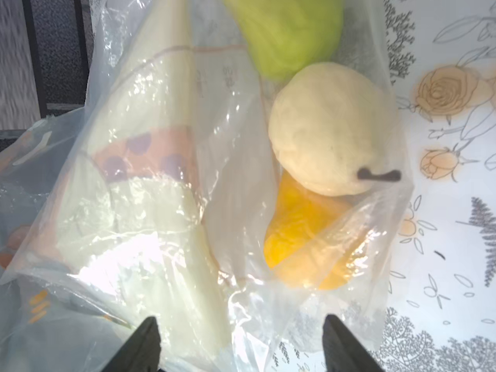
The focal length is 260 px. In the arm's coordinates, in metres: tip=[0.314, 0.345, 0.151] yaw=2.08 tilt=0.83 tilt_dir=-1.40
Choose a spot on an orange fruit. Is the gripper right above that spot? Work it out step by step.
Orange fruit: at (301, 241)
Spot straight below the gripper: (378, 225)
Error right in the picture: about -0.019 m
Error up in the picture: about 0.005 m (measured in the arm's xy plane; from this camera angle, the point appears below the landing spot)
Picture right, in the arm's axes = (cos(yaw), sin(yaw)) = (cos(2.08), sin(2.08)) = (-0.487, 0.873)
Picture up, in the arm's axes = (-sin(yaw), cos(yaw)) = (-0.873, -0.487)
Move = error right * picture right + error up * picture up = -0.019 * (-0.487, 0.873) + 0.005 * (-0.873, -0.487) = (0.005, -0.019) m
New position = tip + move = (0.314, 0.345) + (0.005, -0.019) = (0.319, 0.326) m
Length of the move = sqrt(0.005^2 + (-0.019)^2) = 0.01965 m
Lined up (within 0.02 m)? 0.01965 < 0.02, so yes
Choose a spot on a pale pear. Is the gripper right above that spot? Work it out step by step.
Pale pear: at (329, 131)
Spot straight below the gripper: (378, 225)
Error right in the picture: about -0.006 m
Error up in the picture: about 0.064 m
Picture right, in the arm's axes = (cos(yaw), sin(yaw)) = (cos(2.08), sin(2.08)) = (-0.487, 0.873)
Picture up, in the arm's axes = (-sin(yaw), cos(yaw)) = (-0.873, -0.487)
Move = error right * picture right + error up * picture up = -0.006 * (-0.487, 0.873) + 0.064 * (-0.873, -0.487) = (-0.053, -0.036) m
New position = tip + move = (0.314, 0.345) + (-0.053, -0.036) = (0.261, 0.309) m
Length of the move = sqrt((-0.053)^2 + (-0.036)^2) = 0.064 m
Lined up (within 0.02 m)? 0.064 >= 0.02, so no
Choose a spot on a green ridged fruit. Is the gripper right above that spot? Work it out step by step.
Green ridged fruit: at (281, 13)
Spot straight below the gripper: (378, 225)
Error right in the picture: about -0.044 m
Error up in the picture: about 0.125 m
Picture right, in the arm's axes = (cos(yaw), sin(yaw)) = (cos(2.08), sin(2.08)) = (-0.487, 0.873)
Picture up, in the arm's axes = (-sin(yaw), cos(yaw)) = (-0.873, -0.487)
Move = error right * picture right + error up * picture up = -0.044 * (-0.487, 0.873) + 0.125 * (-0.873, -0.487) = (-0.088, -0.099) m
New position = tip + move = (0.314, 0.345) + (-0.088, -0.099) = (0.226, 0.246) m
Length of the move = sqrt((-0.088)^2 + (-0.099)^2) = 0.132 m
Lined up (within 0.02 m)? 0.132 >= 0.02, so no
